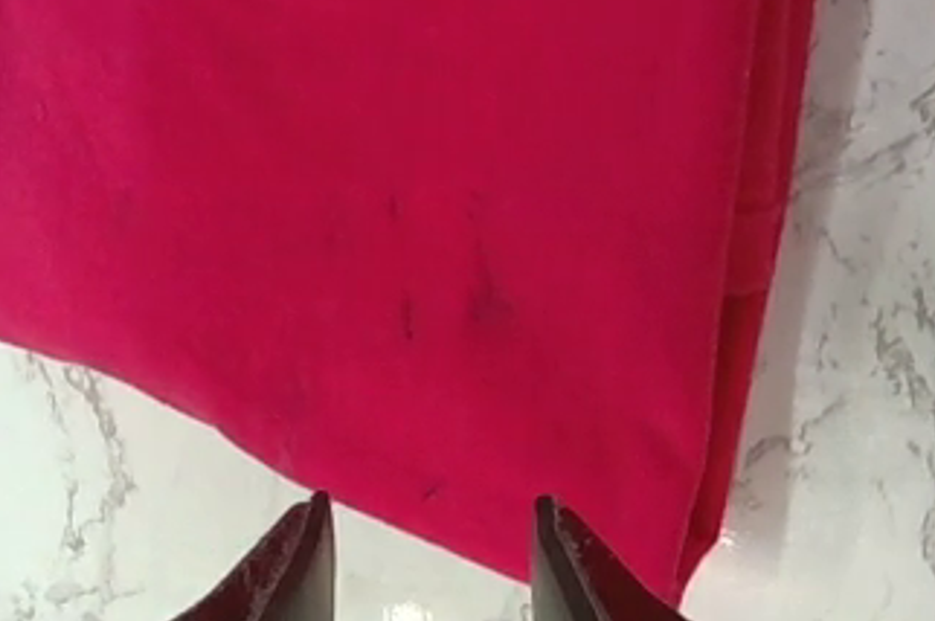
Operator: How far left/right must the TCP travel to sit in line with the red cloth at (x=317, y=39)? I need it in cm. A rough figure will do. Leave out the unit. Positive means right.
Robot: -2
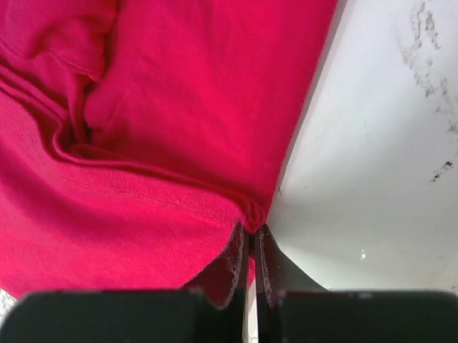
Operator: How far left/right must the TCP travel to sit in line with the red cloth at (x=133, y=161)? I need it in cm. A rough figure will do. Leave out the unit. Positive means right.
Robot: -6
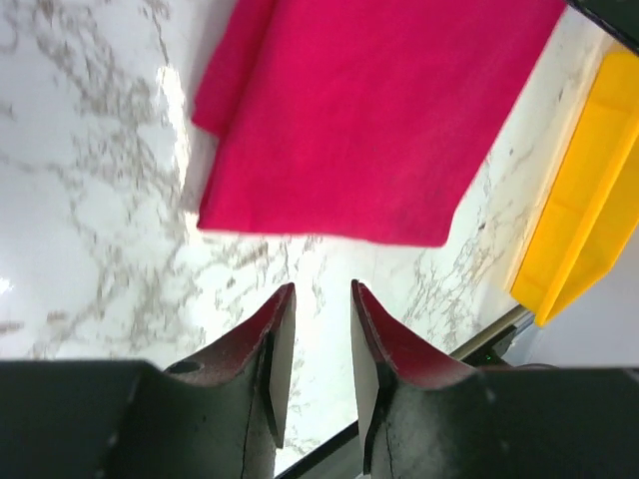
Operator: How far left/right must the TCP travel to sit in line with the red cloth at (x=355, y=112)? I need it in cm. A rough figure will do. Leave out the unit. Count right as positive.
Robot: 2
